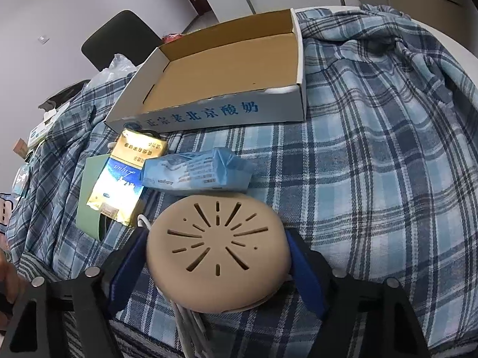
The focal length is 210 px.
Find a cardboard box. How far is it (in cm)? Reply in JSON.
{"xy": [237, 72], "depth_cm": 23.3}
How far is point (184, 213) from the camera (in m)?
0.117
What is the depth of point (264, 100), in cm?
14.9
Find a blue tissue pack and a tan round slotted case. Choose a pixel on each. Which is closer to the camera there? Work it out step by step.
Blue tissue pack: pixel (185, 174), depth ≈ 13.1 cm
Tan round slotted case: pixel (218, 253), depth ≈ 9.6 cm
Depths: 9.6 < 13.1
Answer: tan round slotted case
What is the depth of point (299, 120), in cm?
15.9
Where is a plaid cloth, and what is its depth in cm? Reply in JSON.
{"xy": [378, 180], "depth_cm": 10.6}
